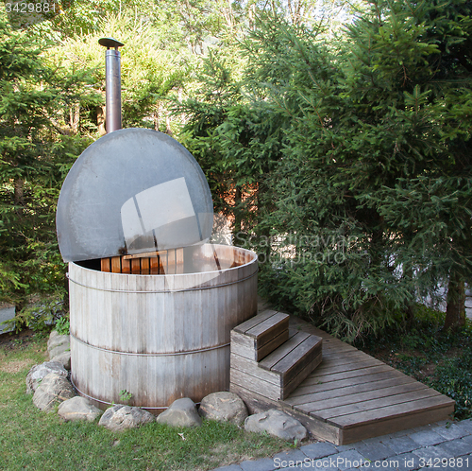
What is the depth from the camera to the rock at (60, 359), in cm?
466.8
